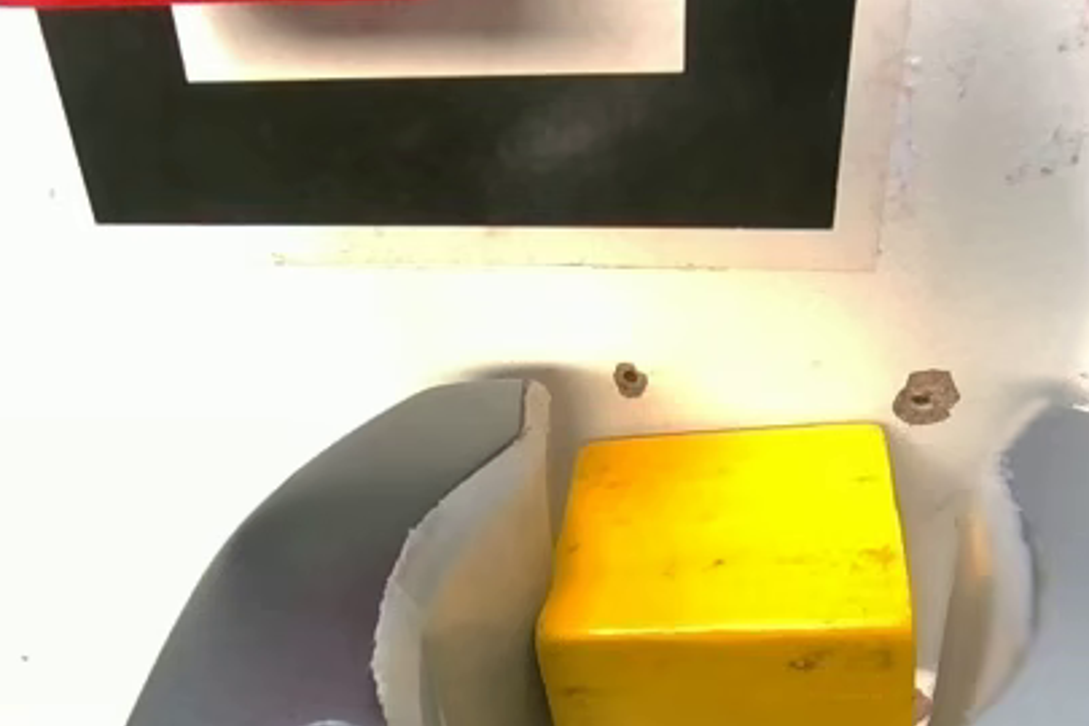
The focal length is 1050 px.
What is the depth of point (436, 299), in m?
0.142
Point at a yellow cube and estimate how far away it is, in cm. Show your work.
Position in the image: (727, 657)
Opposite edges: (540, 629), (910, 606)
Apparent size = √((910 − 540)² + (629 − 606)²) = 371 px
Actual size ≈ 3.9 cm
Depth = focal length × actual size ÷ apparent size = 1050 × 3.9 ÷ 371 = 11.0 cm
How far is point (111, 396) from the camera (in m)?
0.160
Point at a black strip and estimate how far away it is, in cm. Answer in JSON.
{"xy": [727, 141], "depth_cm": 12.4}
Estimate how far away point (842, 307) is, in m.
0.133
